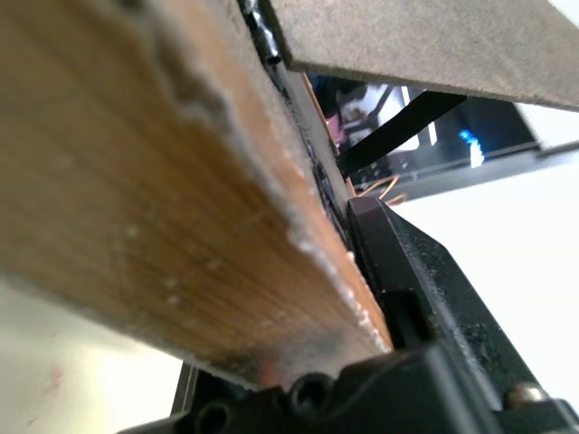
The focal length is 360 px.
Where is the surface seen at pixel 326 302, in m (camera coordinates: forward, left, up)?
(0.064, -0.007, -0.015)

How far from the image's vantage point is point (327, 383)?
0.197ft

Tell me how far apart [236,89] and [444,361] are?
52 mm

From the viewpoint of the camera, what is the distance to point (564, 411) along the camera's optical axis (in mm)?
62

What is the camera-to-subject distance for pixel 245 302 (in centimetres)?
6.0

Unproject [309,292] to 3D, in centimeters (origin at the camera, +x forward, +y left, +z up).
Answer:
(6.1, -0.4, -1.3)

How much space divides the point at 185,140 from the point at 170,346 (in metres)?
0.041

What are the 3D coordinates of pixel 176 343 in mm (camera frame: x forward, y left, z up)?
(65, 20, -23)

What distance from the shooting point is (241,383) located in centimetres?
7.4

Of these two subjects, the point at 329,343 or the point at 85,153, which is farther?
the point at 329,343

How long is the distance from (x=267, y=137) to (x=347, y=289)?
31 mm

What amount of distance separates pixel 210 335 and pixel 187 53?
0.152ft

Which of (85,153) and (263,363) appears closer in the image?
(85,153)

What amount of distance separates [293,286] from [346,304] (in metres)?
0.012

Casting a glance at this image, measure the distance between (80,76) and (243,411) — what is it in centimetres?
5.6

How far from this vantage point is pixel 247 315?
6.1 centimetres

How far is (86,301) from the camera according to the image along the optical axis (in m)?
0.057

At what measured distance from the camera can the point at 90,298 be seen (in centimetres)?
5.6

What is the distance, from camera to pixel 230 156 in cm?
4.7

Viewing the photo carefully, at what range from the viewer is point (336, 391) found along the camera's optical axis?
0.190 ft

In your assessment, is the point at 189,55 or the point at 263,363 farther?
the point at 263,363
